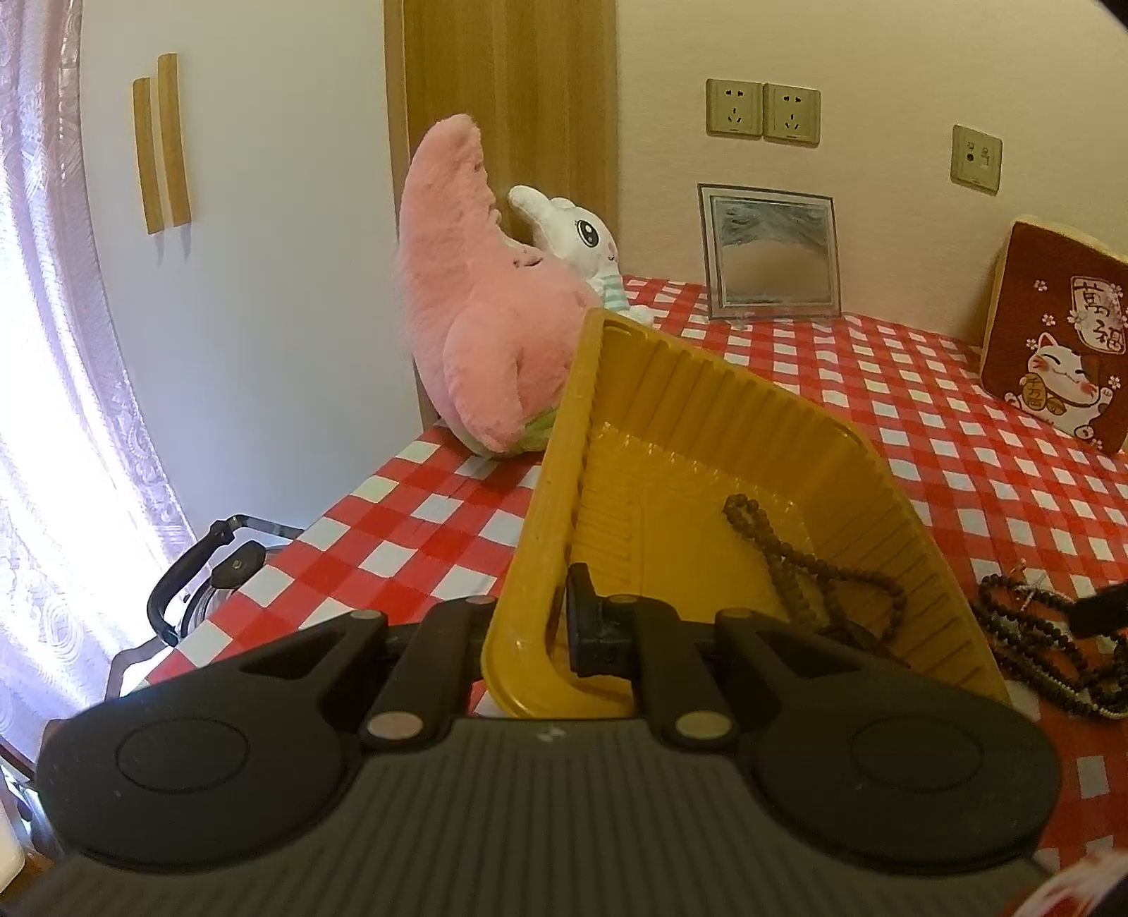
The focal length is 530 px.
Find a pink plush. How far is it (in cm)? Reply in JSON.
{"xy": [480, 325], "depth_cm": 30.9}
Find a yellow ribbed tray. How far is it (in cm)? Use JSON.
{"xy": [713, 452], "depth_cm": 33.4}
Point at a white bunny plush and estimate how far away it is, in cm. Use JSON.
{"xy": [579, 240], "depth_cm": 46.8}
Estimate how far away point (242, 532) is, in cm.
46.4
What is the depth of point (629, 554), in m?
0.236
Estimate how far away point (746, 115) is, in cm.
62.2
